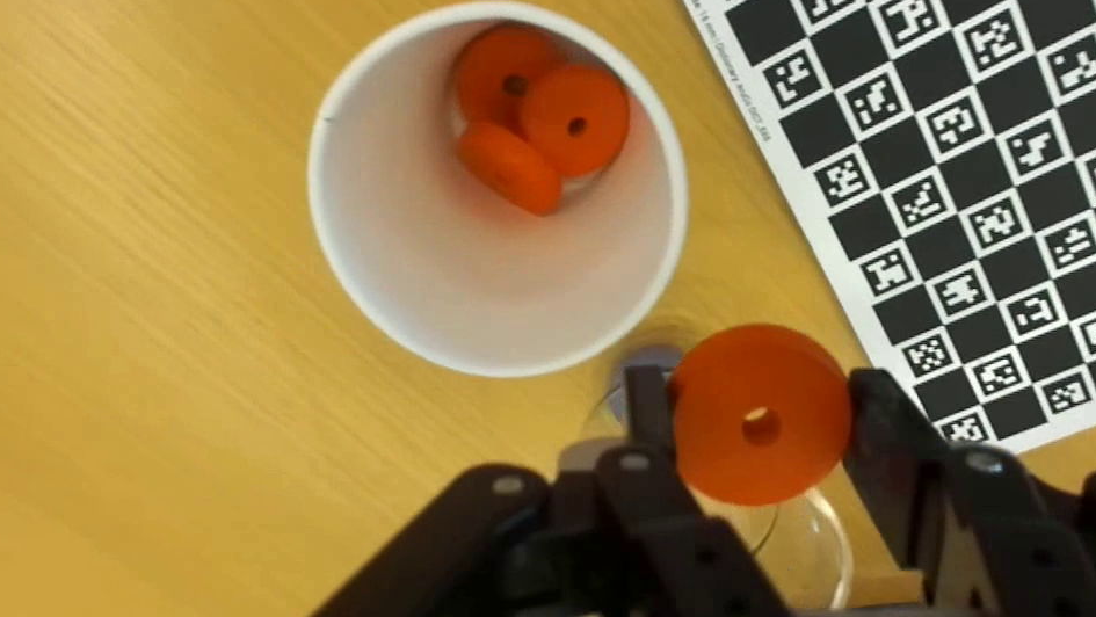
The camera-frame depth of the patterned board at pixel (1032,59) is 0.273 m.
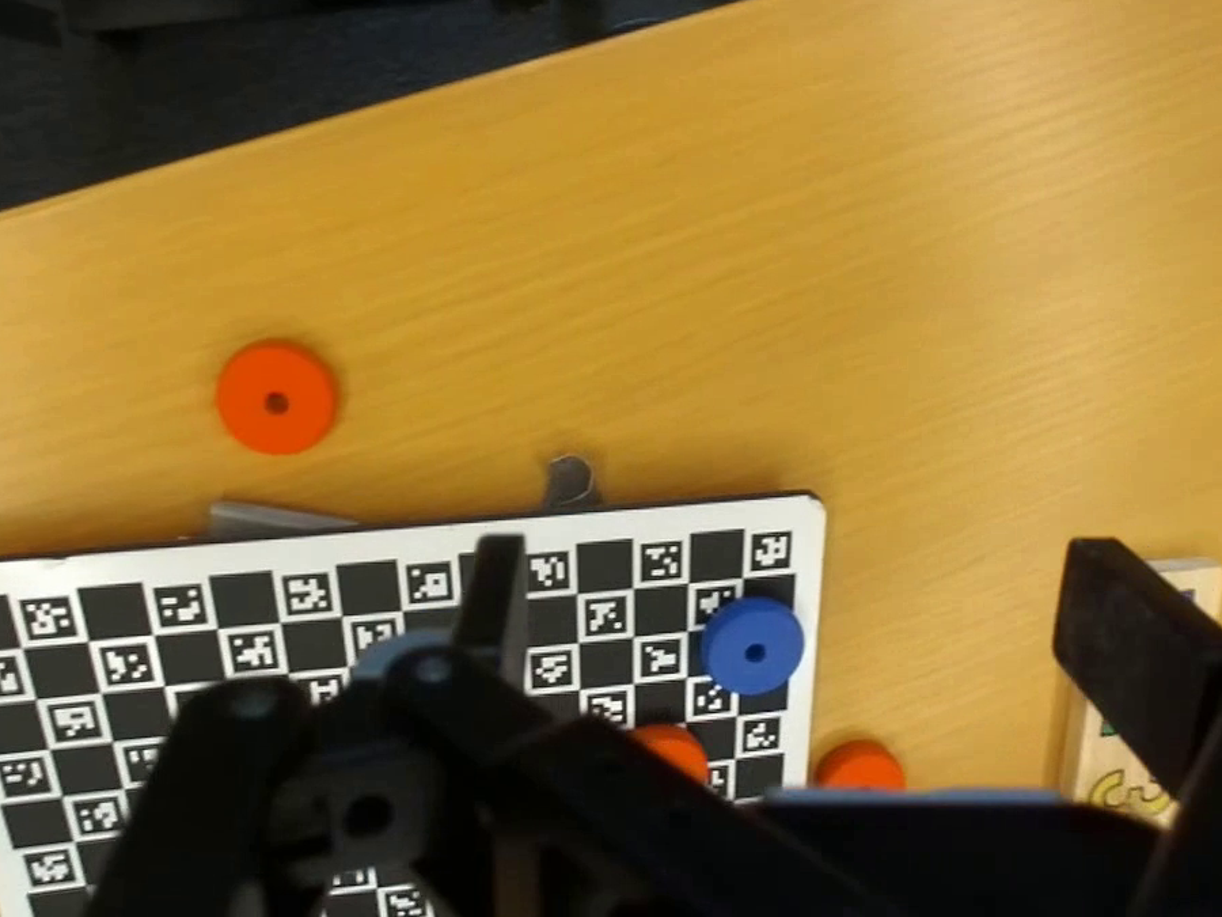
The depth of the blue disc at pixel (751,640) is 0.355 m.
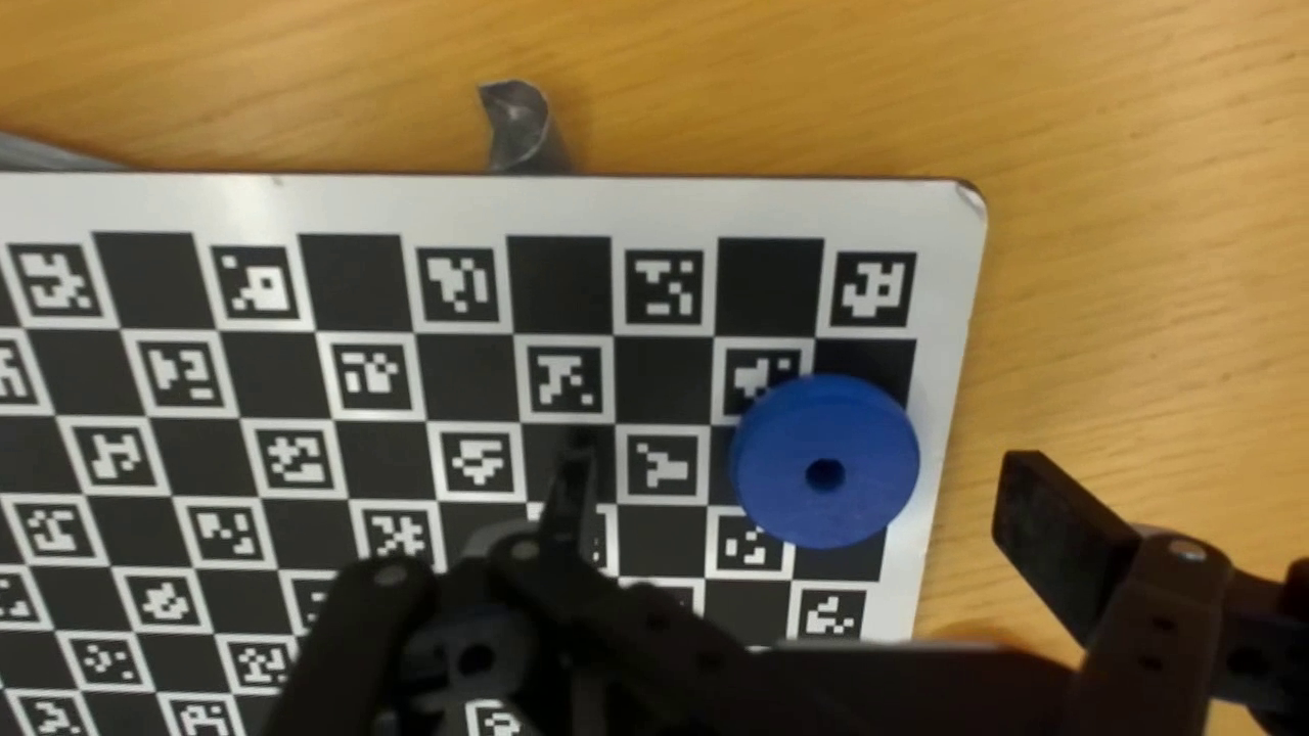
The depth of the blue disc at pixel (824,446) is 0.147 m.
